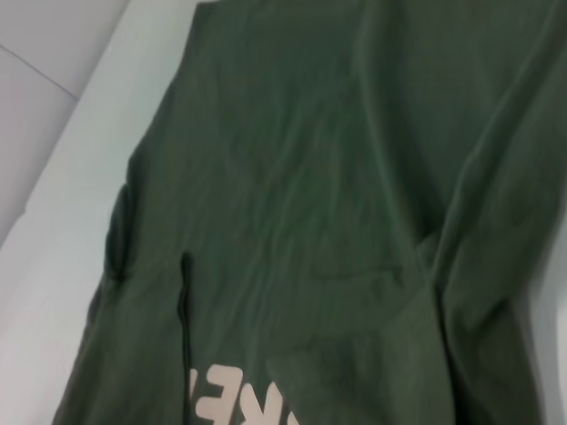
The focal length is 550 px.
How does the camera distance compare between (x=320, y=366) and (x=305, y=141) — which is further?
(x=305, y=141)

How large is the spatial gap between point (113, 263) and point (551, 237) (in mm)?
380

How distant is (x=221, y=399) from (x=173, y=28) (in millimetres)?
609

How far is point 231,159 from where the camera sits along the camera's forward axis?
47.8 cm

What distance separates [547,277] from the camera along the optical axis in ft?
0.77

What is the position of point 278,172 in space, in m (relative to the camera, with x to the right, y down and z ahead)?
(-0.004, -0.030, 0.418)

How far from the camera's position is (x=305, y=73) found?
46.9cm

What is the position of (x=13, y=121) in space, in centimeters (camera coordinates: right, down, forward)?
(-42.9, -14.5, 89.1)

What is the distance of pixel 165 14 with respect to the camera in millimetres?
862

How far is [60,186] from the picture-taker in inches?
30.50

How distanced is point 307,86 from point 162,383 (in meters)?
0.26

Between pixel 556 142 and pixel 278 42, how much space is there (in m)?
0.33

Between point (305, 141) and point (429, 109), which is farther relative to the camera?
point (305, 141)

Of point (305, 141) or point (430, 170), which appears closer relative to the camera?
point (430, 170)

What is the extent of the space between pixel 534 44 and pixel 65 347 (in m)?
0.45

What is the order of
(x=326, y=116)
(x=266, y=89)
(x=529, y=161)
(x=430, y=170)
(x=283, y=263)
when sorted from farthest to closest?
(x=266, y=89) > (x=326, y=116) > (x=283, y=263) > (x=430, y=170) > (x=529, y=161)

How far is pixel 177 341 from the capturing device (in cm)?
38.6

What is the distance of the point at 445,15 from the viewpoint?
377mm

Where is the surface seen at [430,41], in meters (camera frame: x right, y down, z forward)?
(0.099, -0.115, 0.372)

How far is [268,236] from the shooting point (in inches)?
15.09

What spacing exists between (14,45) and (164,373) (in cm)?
74.1

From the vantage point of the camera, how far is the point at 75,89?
978mm

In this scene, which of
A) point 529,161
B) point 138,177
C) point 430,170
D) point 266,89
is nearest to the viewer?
point 529,161
